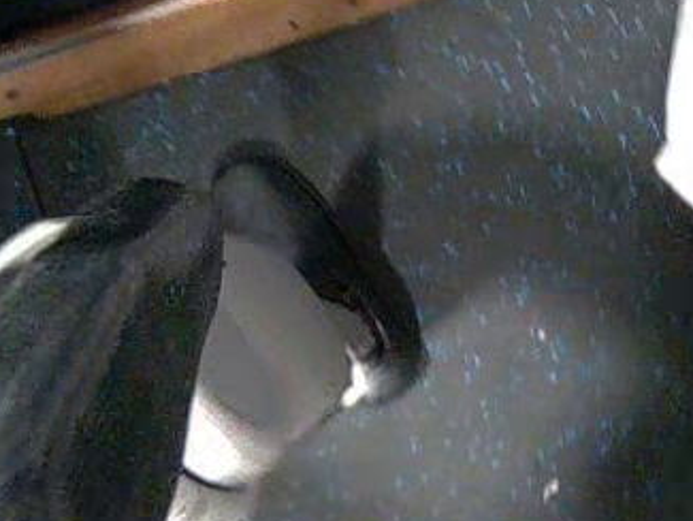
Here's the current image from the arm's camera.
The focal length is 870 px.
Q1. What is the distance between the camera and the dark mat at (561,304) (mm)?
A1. 595

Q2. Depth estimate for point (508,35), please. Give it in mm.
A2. 564

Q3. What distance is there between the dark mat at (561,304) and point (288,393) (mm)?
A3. 350

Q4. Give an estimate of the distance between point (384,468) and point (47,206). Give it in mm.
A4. 299

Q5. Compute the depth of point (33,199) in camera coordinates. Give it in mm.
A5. 624

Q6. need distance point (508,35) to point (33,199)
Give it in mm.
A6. 353

